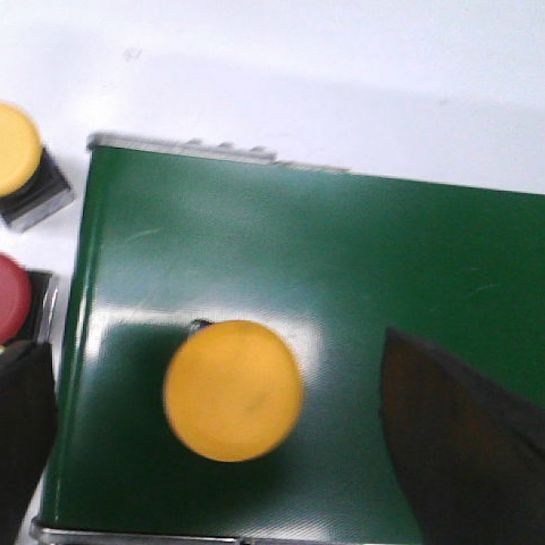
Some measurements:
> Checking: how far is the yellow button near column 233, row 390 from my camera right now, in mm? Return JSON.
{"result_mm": 161}
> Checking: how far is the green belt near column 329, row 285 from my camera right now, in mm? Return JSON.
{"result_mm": 236}
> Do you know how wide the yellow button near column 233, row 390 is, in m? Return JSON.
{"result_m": 0.042}
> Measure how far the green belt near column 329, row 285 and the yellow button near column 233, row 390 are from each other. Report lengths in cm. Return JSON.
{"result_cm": 9.0}
